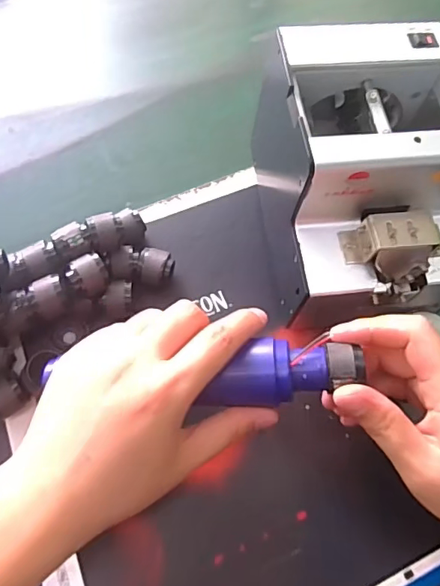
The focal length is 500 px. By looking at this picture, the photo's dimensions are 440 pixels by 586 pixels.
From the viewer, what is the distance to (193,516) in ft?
1.149

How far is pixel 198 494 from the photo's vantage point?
354 millimetres

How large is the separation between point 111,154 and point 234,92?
140 mm

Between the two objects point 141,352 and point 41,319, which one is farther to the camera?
point 41,319

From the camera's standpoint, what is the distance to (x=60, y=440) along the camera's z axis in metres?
0.266

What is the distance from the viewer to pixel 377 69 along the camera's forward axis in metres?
0.336

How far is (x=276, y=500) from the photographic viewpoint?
0.359m

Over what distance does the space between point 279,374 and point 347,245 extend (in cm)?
11.4

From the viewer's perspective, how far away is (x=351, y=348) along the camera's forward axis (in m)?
0.295

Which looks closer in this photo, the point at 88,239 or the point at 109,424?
the point at 109,424

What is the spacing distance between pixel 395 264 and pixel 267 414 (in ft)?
0.431

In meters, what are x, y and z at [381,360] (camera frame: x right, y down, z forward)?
(0.098, 0.040, 0.309)

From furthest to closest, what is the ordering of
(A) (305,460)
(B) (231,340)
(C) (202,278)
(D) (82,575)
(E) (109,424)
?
(C) (202,278) > (A) (305,460) > (D) (82,575) > (B) (231,340) > (E) (109,424)

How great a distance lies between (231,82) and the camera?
48.6 centimetres

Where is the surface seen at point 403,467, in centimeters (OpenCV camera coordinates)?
(10.0, 9.4, 28.6)

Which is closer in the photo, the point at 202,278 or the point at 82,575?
the point at 82,575

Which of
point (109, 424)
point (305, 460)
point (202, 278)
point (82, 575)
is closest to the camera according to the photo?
point (109, 424)

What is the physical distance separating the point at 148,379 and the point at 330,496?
0.182 m

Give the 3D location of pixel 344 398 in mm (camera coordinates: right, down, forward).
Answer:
(69, 57, 285)

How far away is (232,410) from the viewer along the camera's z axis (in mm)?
301

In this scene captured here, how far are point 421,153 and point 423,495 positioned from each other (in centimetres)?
19.8

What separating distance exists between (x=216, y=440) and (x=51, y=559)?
0.099 meters

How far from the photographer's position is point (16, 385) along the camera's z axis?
1.153 ft
